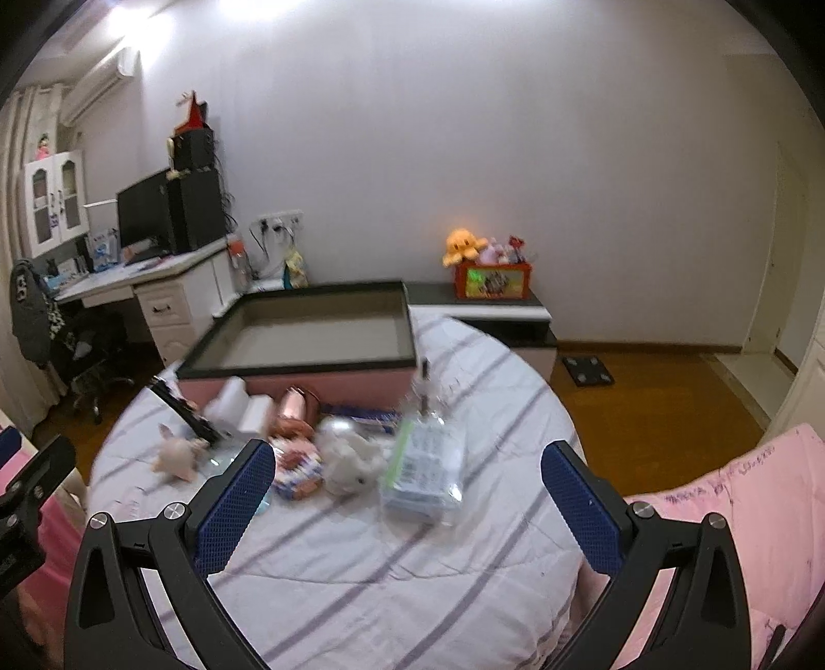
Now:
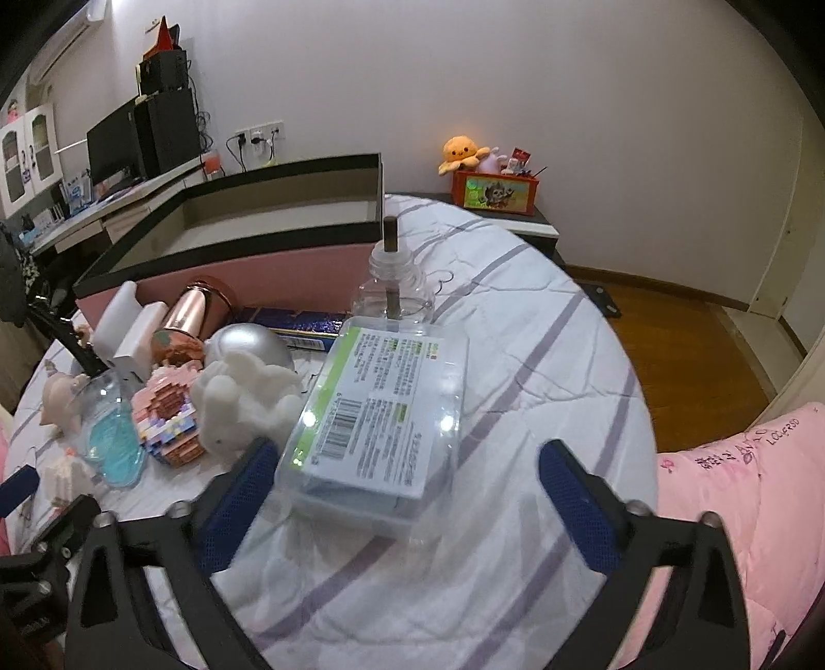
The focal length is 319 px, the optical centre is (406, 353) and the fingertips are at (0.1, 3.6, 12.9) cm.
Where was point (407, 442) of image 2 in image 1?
[441, 474]
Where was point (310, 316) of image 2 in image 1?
[374, 411]
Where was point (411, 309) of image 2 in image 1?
[435, 408]
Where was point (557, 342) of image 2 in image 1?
[523, 422]
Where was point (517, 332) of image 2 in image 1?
[499, 417]
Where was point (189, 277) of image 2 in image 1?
[288, 382]
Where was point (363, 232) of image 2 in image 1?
[406, 364]
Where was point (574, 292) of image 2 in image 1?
[538, 386]
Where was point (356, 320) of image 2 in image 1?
[407, 416]
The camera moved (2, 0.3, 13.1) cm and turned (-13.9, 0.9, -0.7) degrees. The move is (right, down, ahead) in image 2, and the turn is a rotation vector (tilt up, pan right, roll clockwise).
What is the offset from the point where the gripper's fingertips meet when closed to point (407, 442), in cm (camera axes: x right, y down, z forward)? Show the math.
Same point in image 1: (441, 474)
Lens distortion: too large to triangulate
Estimated depth ≈ 10.3 cm
Right of the camera = (x - centre x) × depth / focal length = (407 - 406) × 10.3 / 319 = 0.0 cm
Down from the camera = (y - centre y) × depth / focal length = (442 - 353) × 10.3 / 319 = 2.9 cm
From the fingertips = (right, down, depth) - fingertips = (0.0, 2.9, 10.3) - (0.1, 3.6, 12.9) = (-0.1, -0.7, -2.6) cm
Between the fingers? maybe
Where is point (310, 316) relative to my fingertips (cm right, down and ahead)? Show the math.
Same point in image 1: (374, 411)
Lens distortion: small
With the camera's turn undone = (374, 411) rotated by (13.9, -0.9, 0.7) degrees = (369, 333)
Parallax in x = 369 - 310 = 59 px
Pixels from centre = 369 - 406 = -37 px
Depth = (focal length × move right - pixels from centre × move ahead) / parallax = (319 × 2 - (-37) × 13.1) / 59 = (638 - (-484.7)) / 59 = 1122.7 / 59 = 19.0 cm
Right of the camera ≈ -6.0 cm
Down from the camera ≈ -2.3 cm
From the fingertips = (right, down, depth) - fingertips = (-6.0, -2.3, 19.0) - (0.1, 3.6, 12.9) = (-6.1, -5.9, 6.1) cm
Between the fingers? no
